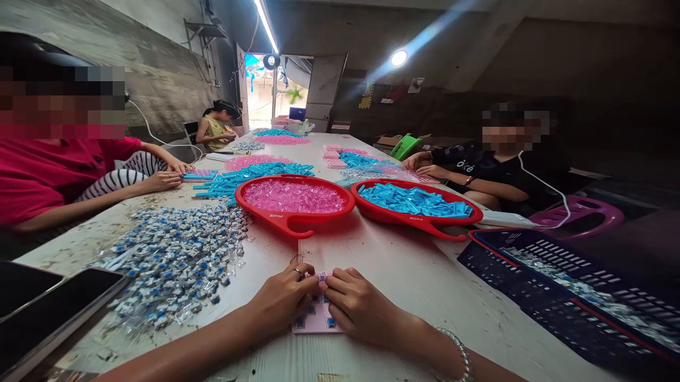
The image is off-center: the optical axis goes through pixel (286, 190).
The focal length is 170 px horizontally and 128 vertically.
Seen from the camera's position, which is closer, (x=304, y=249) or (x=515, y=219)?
(x=304, y=249)

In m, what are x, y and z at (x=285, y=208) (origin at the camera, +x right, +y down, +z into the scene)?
(-0.003, 0.065, 0.439)

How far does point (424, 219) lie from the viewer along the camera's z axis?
387 millimetres

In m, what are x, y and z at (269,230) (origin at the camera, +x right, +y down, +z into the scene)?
(-0.046, 0.146, 0.449)

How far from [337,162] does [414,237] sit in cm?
64.7

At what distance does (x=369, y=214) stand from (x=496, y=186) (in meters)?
0.661

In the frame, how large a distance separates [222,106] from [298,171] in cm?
134.7

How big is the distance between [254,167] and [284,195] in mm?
299

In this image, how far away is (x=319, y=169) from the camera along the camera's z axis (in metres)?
0.918

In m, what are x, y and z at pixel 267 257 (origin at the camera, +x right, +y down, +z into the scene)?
(-0.043, 0.199, 0.368)

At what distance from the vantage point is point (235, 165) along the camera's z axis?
851mm

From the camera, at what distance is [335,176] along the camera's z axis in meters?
0.837

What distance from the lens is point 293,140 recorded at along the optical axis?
148.9 centimetres

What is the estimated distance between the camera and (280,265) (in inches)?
13.80

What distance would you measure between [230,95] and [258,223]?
3395mm

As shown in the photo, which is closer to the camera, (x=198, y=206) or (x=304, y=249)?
(x=304, y=249)

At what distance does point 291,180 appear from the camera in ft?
1.863

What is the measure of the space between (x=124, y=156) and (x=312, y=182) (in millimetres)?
884

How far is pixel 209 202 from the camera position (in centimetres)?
54.7

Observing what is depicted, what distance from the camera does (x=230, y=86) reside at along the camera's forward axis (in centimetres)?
274.7
